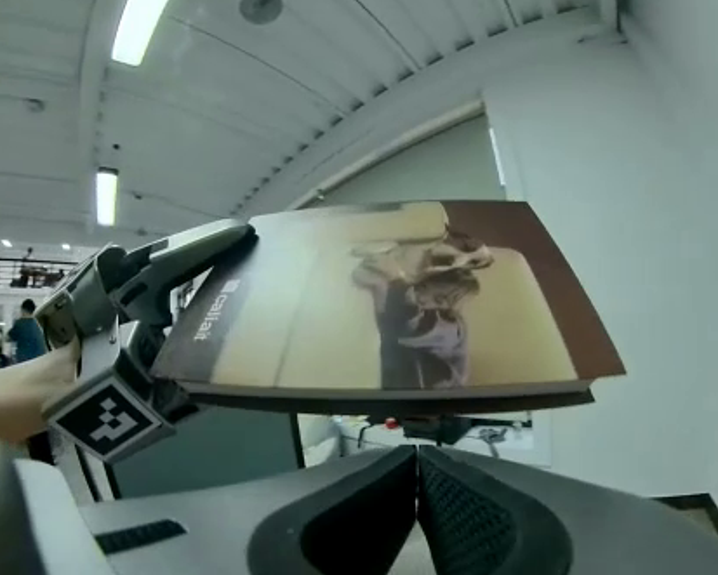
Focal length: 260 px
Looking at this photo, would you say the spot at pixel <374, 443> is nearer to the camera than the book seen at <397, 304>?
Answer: No.
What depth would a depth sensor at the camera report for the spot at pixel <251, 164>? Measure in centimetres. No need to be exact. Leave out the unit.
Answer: 273
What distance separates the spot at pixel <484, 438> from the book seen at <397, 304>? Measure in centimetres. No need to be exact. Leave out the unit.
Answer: 158
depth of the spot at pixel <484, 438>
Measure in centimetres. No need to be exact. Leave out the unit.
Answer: 126
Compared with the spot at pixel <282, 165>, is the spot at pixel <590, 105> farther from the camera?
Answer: No.
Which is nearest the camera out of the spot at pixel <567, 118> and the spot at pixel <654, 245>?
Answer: spot at pixel <654, 245>
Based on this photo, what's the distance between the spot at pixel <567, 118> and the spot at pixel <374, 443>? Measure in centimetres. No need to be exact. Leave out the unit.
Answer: 251
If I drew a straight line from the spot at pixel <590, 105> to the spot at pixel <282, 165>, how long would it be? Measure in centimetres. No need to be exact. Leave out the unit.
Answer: 278
